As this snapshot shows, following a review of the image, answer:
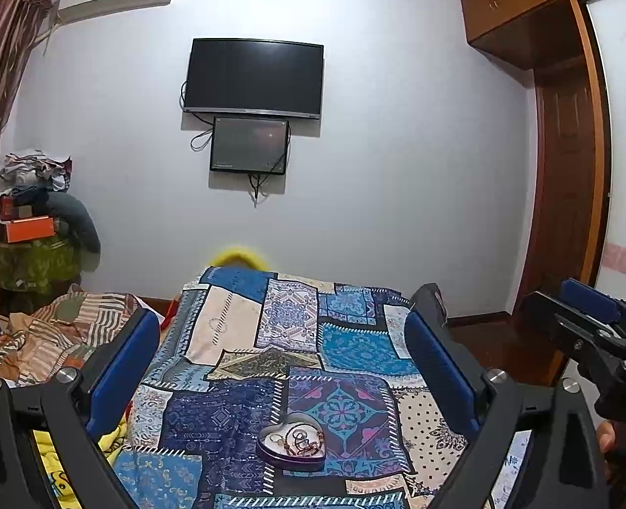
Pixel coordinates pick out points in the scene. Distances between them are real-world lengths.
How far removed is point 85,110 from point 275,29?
1244 mm

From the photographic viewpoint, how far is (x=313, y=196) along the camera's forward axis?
5.440 ft

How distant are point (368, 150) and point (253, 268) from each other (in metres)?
0.938

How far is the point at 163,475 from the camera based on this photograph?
335 mm

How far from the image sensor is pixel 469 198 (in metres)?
1.831

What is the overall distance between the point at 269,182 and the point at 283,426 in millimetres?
1370

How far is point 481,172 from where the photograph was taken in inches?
70.98

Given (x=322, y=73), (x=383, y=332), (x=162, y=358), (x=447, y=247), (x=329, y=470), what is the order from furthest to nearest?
(x=447, y=247), (x=322, y=73), (x=383, y=332), (x=162, y=358), (x=329, y=470)

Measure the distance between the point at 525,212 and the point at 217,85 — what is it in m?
2.337

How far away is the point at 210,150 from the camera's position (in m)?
1.439

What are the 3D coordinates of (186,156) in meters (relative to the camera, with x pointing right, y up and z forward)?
(-0.685, 0.526, 1.483)

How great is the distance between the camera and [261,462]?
35.5cm

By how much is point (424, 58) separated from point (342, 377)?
1.889 meters

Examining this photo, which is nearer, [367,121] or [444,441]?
[444,441]

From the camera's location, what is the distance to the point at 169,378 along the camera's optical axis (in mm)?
520

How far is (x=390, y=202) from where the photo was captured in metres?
1.741

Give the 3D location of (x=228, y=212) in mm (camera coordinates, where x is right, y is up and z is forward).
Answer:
(-463, 227, 1602)

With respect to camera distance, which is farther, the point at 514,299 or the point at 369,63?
the point at 514,299

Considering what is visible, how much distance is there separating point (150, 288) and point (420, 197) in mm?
1733

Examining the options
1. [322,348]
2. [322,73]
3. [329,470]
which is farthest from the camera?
[322,73]

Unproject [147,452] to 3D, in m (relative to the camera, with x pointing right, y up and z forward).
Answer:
(-0.257, -0.336, 0.365)

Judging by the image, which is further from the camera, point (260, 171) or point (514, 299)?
point (514, 299)

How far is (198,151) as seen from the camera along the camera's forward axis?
4.885ft
